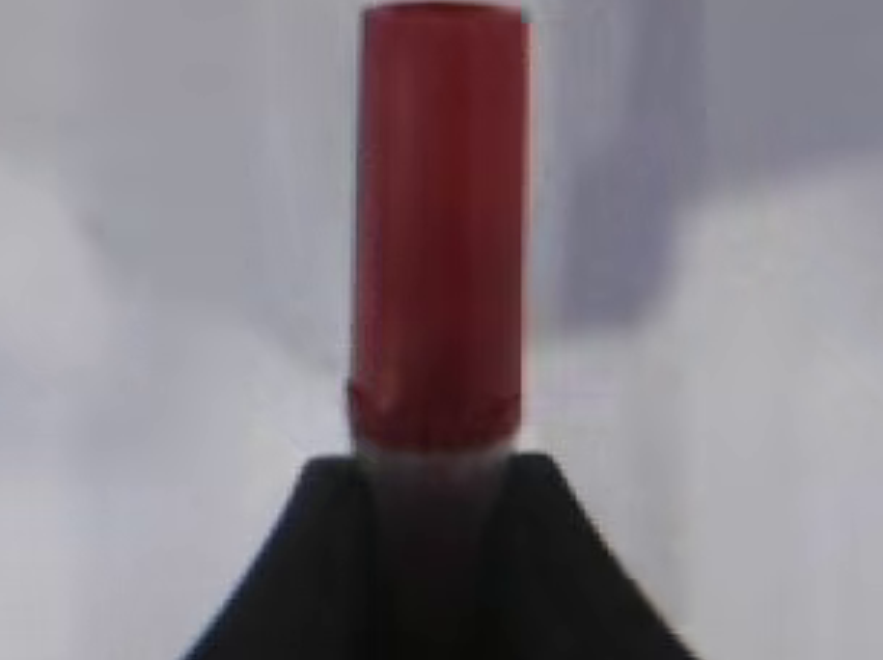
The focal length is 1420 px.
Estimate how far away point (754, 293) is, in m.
0.135
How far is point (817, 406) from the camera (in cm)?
13.8
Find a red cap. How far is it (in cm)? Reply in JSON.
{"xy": [444, 94], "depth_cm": 10.0}
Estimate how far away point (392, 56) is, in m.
0.101
